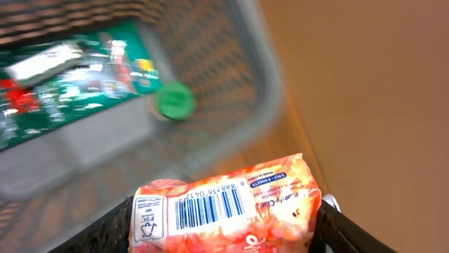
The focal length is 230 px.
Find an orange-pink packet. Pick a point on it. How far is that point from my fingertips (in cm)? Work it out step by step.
Where the fingertips would meet: pixel (223, 208), depth ≈ 9.5 cm
Orange-pink packet: pixel (243, 211), depth ≈ 8.1 cm
Forward = object depth − fingertip depth = 8.1 − 9.5 = -1.4 cm
Right of the fingertips ≈ 0.7 cm
Down from the fingertips ≈ -0.4 cm
Total distance = √(forward² + right² + down²) = √((-1.4)² + 0.7² + (-0.4)²) = 1.6 cm
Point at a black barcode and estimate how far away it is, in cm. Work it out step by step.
Location: (200, 211)
Edge pixels: (176, 216), (241, 201)
Size in pixels = √((241 − 176)² + (216 − 201)²) = 67 px
Actual size ≈ 2.4 cm
Distance = focal length × actual size ÷ size in pixels = 230 × 2.4 ÷ 67 = 8.2 cm
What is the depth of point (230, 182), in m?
0.088
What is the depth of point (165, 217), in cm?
8.1
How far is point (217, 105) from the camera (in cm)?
38.4
